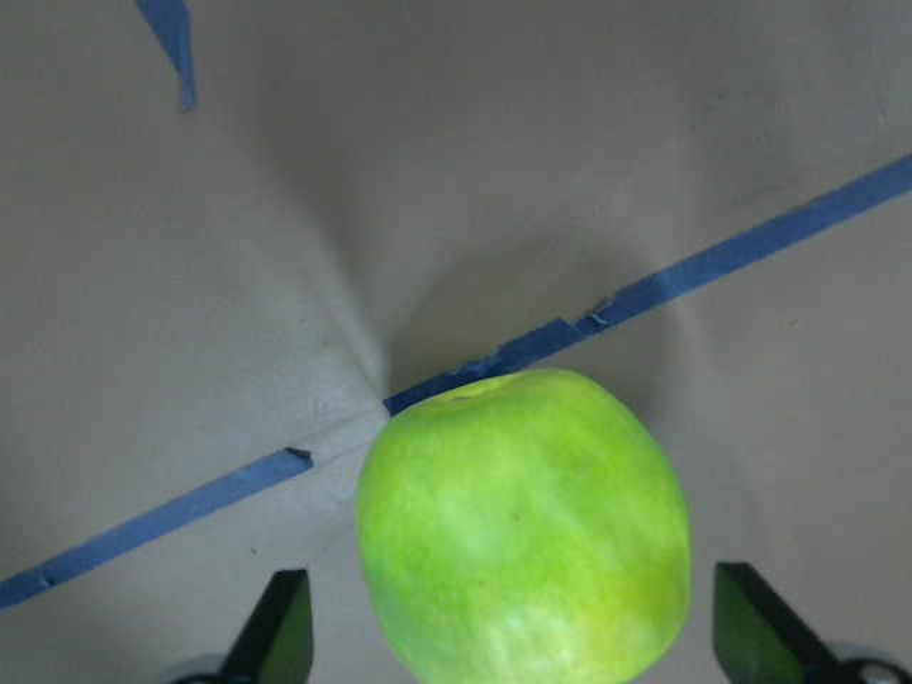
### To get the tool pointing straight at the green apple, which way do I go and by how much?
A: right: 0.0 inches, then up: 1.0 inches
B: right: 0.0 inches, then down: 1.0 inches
A: right: 0.0 inches, then up: 1.0 inches

